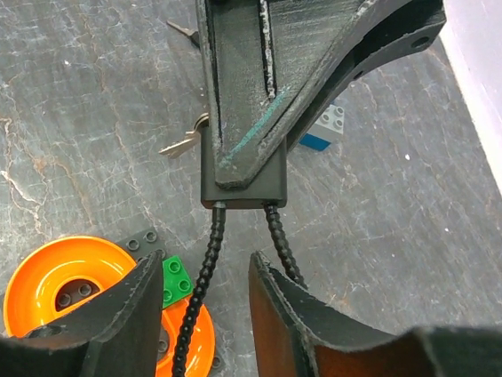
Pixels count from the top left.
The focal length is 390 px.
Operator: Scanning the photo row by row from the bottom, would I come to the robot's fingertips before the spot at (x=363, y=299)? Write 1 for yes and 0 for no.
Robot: 0
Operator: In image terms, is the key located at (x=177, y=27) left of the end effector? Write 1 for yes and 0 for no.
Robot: 1
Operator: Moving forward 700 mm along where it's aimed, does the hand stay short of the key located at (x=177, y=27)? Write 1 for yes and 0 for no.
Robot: 0
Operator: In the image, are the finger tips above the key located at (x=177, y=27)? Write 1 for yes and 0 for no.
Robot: 0
